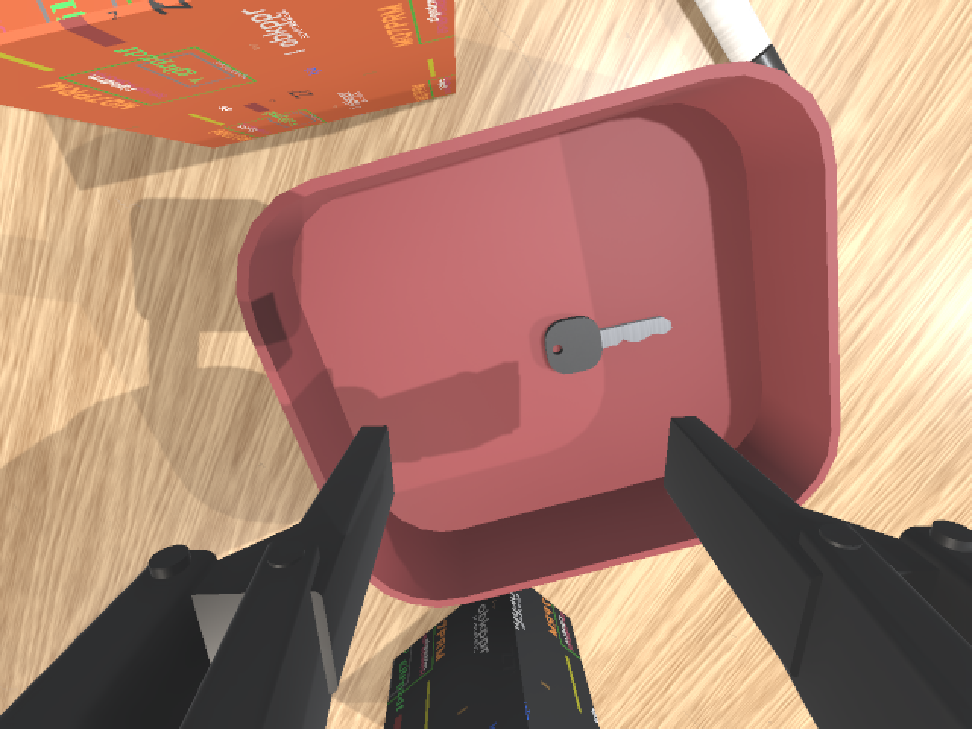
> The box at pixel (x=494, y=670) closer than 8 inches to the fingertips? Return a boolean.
true
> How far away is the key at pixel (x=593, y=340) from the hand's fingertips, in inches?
3.2
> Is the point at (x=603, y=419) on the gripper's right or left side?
right
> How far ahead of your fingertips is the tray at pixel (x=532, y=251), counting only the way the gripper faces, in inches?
3.0
